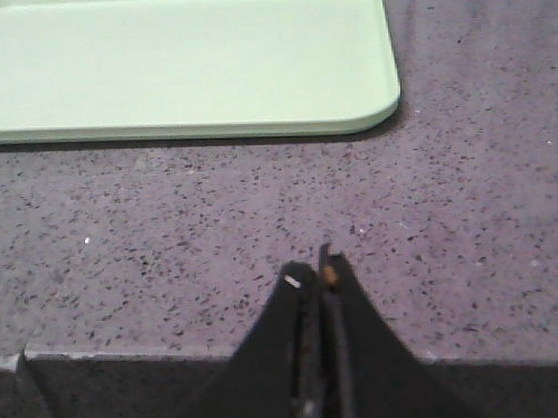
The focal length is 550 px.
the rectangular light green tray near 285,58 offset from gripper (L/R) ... 1.9 centimetres left
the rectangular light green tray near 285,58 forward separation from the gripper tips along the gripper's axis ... 28.0 centimetres
